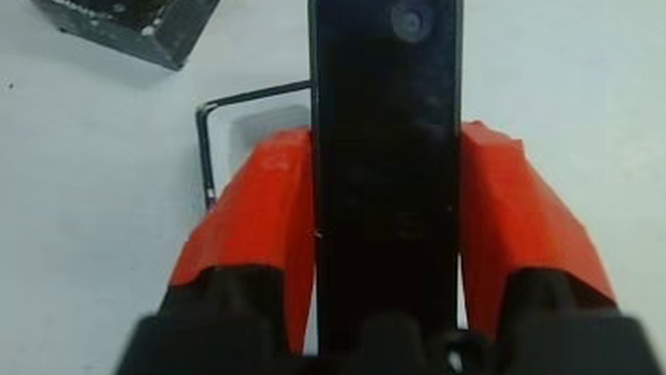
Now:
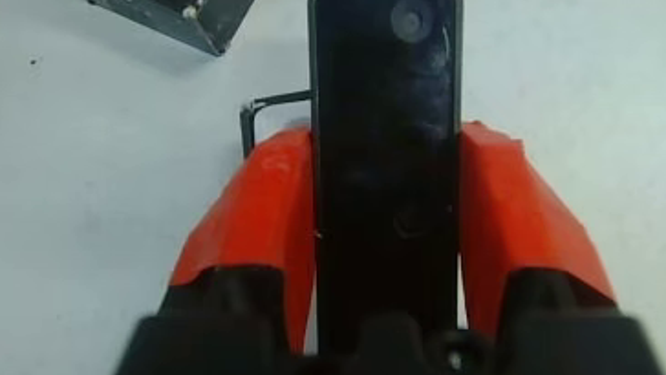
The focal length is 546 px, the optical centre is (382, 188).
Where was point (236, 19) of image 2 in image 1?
[192, 36]
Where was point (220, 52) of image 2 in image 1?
[179, 66]
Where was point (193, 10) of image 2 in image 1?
[151, 29]
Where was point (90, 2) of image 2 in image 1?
[61, 30]
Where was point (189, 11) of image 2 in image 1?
[148, 30]
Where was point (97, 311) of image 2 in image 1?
[75, 300]
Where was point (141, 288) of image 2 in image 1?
[114, 276]
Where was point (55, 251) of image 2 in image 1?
[35, 249]
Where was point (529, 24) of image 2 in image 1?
hidden
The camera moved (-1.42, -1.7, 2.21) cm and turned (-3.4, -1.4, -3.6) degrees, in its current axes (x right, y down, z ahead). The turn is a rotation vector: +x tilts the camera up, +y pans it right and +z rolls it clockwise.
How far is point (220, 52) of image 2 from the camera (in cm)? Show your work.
Same point in image 1: (179, 66)
Lens distortion: small
Without the rotation = (179, 66) rotated by (3.4, 1.4, 3.6) degrees = (200, 20)
Shift in y = 20 - 52 = -32 px
Pixels from centre = 20 - 188 = -168 px
Depth = (focal length * move down - pixels from centre * move ahead) / shift = (546 * (-1.7) - (-168) * 2.21) / (-32) = (-928.2 - (-371.28)) / (-32) = -556.92 / (-32) = 17.4 cm
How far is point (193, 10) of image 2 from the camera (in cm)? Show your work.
Same point in image 1: (151, 29)
Lens distortion: small
Without the rotation = (151, 29) rotated by (3.4, 1.4, 3.6) degrees = (174, -19)
Shift in y = -19 - 10 = -29 px
Pixels from centre = -19 - 188 = -207 px
Depth = (focal length * move down - pixels from centre * move ahead) / shift = (546 * (-1.7) - (-207) * 2.21) / (-29) = (-928.2 - (-457.47)) / (-29) = -470.73 / (-29) = 16.2 cm
